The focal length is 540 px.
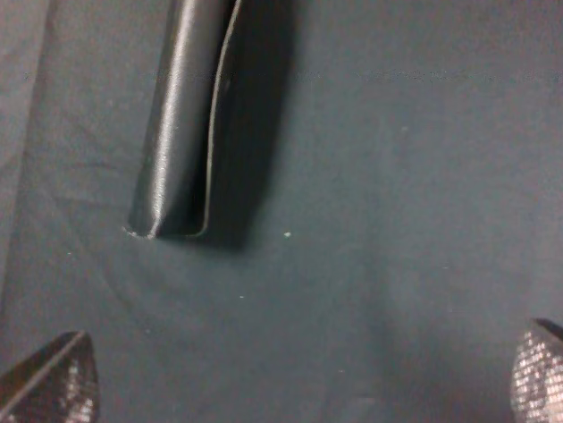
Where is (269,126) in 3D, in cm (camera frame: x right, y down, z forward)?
(-0.7, -5.1, 32.9)

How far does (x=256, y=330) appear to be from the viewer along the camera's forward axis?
0.331 meters

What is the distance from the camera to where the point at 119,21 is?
1.073 feet

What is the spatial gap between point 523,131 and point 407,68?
0.079 meters

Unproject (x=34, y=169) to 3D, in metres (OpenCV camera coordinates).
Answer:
(-0.147, -0.025, 0.327)

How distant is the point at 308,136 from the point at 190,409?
180mm

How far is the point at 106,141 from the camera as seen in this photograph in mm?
328

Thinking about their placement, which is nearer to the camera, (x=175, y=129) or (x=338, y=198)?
(x=175, y=129)

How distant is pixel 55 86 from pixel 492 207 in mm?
271

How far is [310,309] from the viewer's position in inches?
13.04

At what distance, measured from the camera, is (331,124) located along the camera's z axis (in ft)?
1.080

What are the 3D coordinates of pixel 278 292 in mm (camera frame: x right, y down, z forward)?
(-2, 49, 331)

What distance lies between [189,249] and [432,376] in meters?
0.167

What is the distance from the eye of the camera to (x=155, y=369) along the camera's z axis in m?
0.331

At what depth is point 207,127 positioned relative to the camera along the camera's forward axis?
27.1 cm

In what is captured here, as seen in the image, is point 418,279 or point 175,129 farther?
point 418,279

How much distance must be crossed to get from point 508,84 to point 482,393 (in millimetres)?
188

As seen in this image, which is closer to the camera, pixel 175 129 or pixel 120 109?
pixel 175 129

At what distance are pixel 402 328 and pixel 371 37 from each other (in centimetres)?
17.7

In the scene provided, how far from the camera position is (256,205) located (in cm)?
32.9

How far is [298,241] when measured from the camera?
1.083 feet
